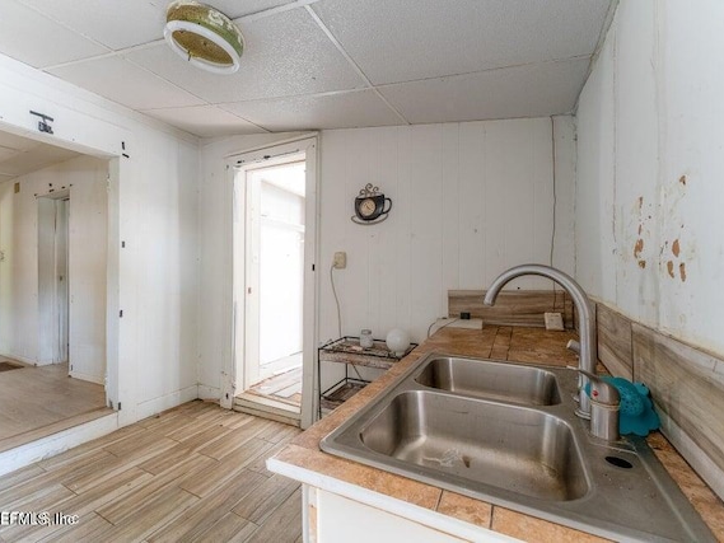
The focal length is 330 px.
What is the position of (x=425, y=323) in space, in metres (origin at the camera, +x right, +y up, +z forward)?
(0.46, -0.39, 2.49)

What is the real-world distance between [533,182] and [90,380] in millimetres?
4487

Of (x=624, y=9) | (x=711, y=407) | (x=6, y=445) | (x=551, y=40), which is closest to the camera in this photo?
(x=711, y=407)

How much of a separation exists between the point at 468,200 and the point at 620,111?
1186mm

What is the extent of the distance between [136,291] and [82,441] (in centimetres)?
111

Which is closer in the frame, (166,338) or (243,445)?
(243,445)

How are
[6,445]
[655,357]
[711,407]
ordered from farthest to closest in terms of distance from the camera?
[6,445] > [655,357] > [711,407]

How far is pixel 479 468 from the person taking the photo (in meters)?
0.92

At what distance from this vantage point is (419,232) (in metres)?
2.52

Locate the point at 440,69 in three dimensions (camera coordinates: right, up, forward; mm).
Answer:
(419, 1092, 1818)

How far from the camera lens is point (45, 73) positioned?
6.40 feet

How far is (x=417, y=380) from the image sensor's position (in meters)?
1.17

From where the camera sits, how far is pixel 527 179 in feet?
7.51

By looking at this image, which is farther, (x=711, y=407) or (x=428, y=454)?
(x=428, y=454)

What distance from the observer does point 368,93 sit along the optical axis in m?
2.10

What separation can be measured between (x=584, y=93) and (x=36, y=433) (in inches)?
156

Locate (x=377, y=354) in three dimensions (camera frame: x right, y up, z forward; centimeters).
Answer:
(10, -56, 227)

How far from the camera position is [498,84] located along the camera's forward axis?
195 cm

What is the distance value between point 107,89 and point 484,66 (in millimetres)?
2386

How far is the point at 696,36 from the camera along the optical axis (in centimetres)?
72

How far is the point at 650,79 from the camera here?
0.94 meters

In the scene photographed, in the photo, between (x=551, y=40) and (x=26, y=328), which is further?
(x=26, y=328)

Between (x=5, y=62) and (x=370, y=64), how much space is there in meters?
2.10
